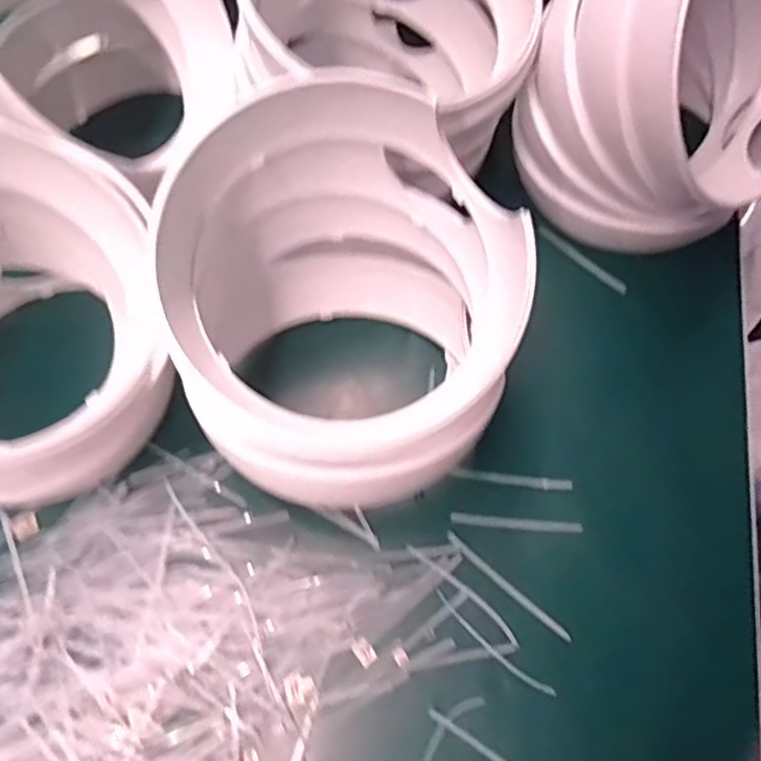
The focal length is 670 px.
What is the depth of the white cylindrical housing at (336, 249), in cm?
24.2
